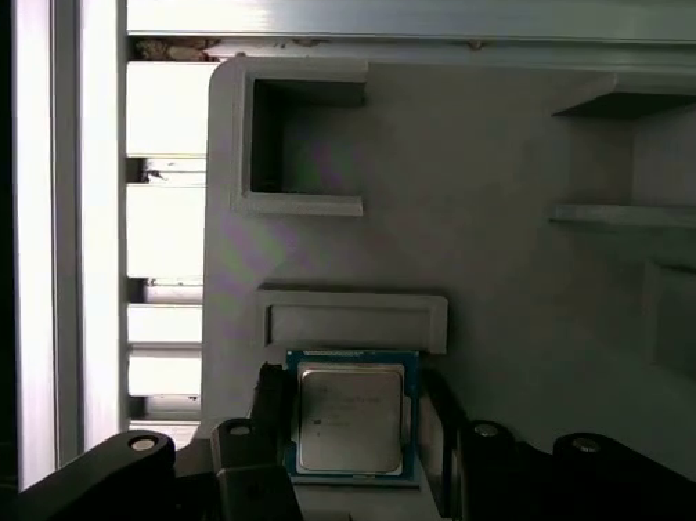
How long is it, the raised ledge?
Looks like 5.7 cm.
Before I pick it up, is the raised ledge wider than 3 cm? Return a boolean.
false
Compute the depth of the chip in camera coordinates.
Close to 15.5 cm.
